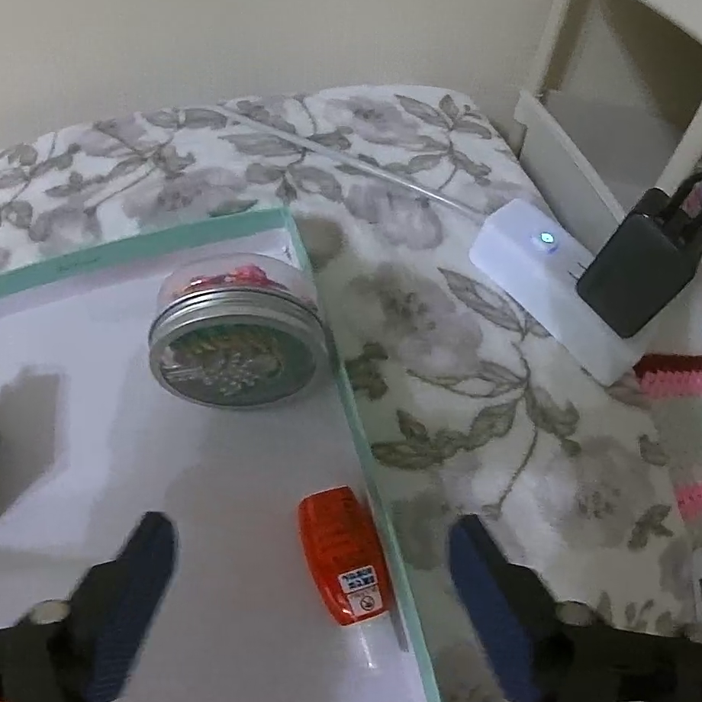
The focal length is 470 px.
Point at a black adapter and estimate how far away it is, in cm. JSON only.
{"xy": [639, 276], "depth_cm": 17.3}
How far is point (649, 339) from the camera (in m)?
0.205
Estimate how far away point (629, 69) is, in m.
0.329
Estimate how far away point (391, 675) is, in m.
0.161
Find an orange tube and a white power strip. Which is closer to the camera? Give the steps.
Orange tube: pixel (346, 562), depth ≈ 16.4 cm
White power strip: pixel (552, 284), depth ≈ 22.1 cm
Comparison: 16.4 < 22.1
Closer: orange tube
